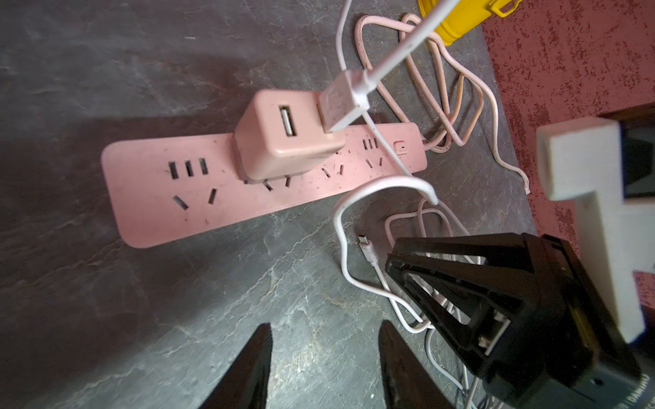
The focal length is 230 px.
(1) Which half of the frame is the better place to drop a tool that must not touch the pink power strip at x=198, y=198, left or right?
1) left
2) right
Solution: 2
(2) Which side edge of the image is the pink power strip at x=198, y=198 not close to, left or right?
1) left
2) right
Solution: 2
